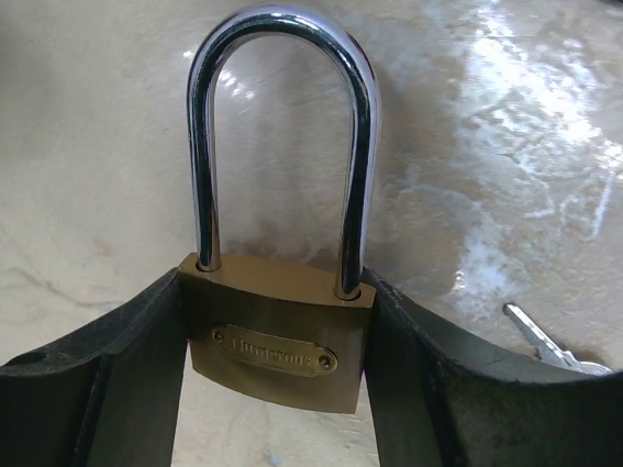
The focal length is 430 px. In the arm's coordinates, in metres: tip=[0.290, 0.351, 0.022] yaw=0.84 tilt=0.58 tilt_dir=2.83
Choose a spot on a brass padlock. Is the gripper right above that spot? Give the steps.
Brass padlock: at (277, 326)
Going straight down, the gripper lands at: (276, 278)
Offset right in the image ≈ 0.008 m
Offset up in the image ≈ 0.000 m
Image right, in the arm's axes = (cos(yaw), sin(yaw)) = (cos(0.84), sin(0.84)) = (0.667, 0.745)
Image up, in the arm's axes = (-sin(yaw), cos(yaw)) = (-0.745, 0.667)
Move = offset right · image right + offset up · image up = 0.008 · (0.667, 0.745) + 0.000 · (-0.745, 0.667) = (0.005, 0.006) m
Target = tip + move = (0.290, 0.351) + (0.005, 0.006) = (0.295, 0.357) m
Length of the move = √(0.005² + 0.006²) = 0.008 m
Lined up (within 0.02 m)? 0.008 < 0.02, so yes
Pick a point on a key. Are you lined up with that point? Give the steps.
Key: at (551, 354)
Going straight down, the gripper lands at: (276, 278)
Offset right in the image ≈ 0.092 m
Offset up in the image ≈ -0.022 m
Image right, in the arm's axes = (cos(yaw), sin(yaw)) = (cos(0.84), sin(0.84)) = (0.667, 0.745)
Image up, in the arm's axes = (-sin(yaw), cos(yaw)) = (-0.745, 0.667)
Move = offset right · image right + offset up · image up = 0.092 · (0.667, 0.745) + (-0.022) · (-0.745, 0.667) = (0.078, 0.054) m
Target = tip + move = (0.290, 0.351) + (0.078, 0.054) = (0.368, 0.405) m
Length of the move = √(0.078² + 0.054²) = 0.095 m
Lined up (within 0.02 m)? 0.095 ≥ 0.02, so no
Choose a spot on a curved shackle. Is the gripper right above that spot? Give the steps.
Curved shackle: at (247, 24)
Going straight down, the gripper lands at: (276, 278)
Offset right in the image ≈ 0.004 m
Offset up in the image ≈ 0.077 m
Image right, in the arm's axes = (cos(yaw), sin(yaw)) = (cos(0.84), sin(0.84)) = (0.667, 0.745)
Image up, in the arm's axes = (-sin(yaw), cos(yaw)) = (-0.745, 0.667)
Move = offset right · image right + offset up · image up = 0.004 · (0.667, 0.745) + 0.077 · (-0.745, 0.667) = (-0.055, 0.054) m
Target = tip + move = (0.290, 0.351) + (-0.055, 0.054) = (0.235, 0.405) m
Length of the move = √((-0.055)² + 0.054²) = 0.077 m
Lined up (within 0.02 m)? 0.077 ≥ 0.02, so no
